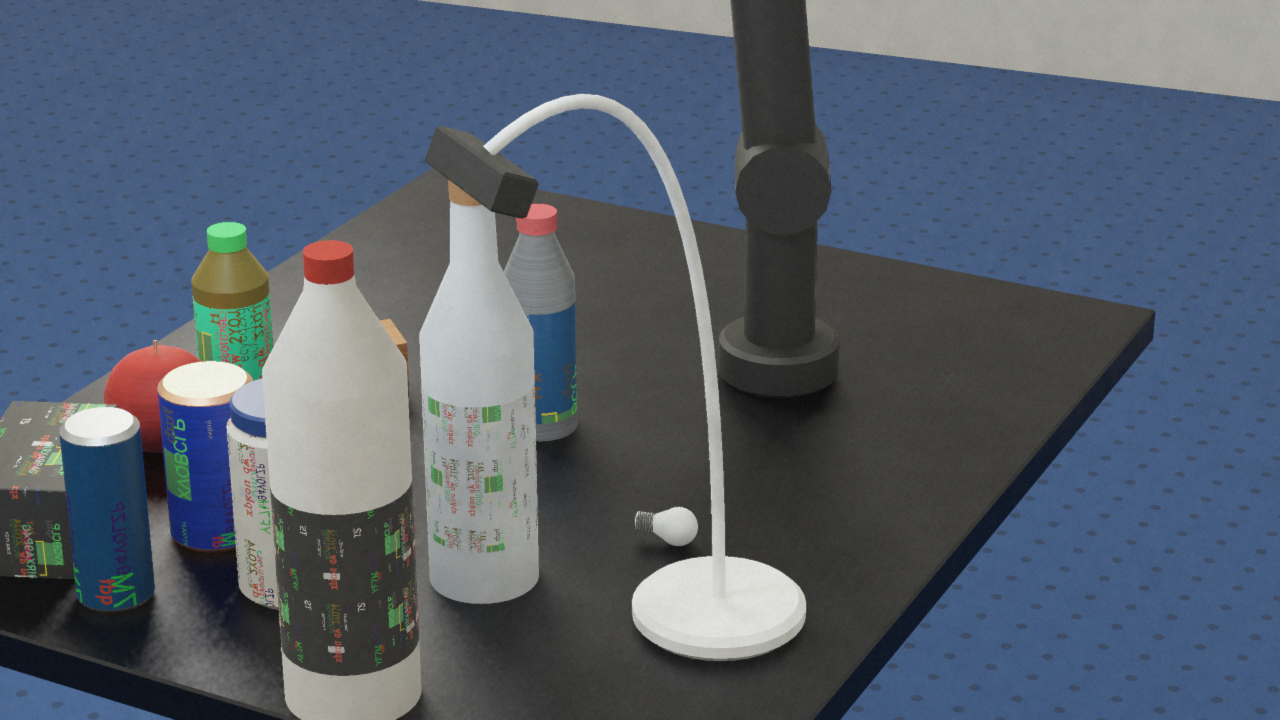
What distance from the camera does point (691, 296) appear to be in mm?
2333

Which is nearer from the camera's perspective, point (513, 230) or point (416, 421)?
point (416, 421)

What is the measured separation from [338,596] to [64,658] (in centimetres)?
24.3

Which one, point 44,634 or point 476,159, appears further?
point 44,634

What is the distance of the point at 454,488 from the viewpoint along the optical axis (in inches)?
72.42

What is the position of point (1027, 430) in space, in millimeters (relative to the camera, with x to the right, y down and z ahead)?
(297, 54, 2105)

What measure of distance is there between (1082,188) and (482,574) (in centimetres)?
258.2

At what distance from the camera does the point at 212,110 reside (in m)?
4.613

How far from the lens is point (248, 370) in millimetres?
2146

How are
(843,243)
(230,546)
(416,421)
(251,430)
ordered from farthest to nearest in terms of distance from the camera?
(843,243), (416,421), (230,546), (251,430)

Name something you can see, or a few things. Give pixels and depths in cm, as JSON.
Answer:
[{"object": "bulb", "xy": [669, 525], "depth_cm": 193.0}]

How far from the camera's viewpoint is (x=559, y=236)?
245.1cm

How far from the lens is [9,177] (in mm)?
4343

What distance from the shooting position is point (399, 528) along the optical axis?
169.5 centimetres

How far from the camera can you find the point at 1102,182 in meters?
4.306

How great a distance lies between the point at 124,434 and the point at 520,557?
0.915 feet

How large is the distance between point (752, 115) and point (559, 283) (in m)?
0.197

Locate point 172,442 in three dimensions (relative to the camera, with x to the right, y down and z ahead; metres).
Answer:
(-0.325, 0.057, 1.906)
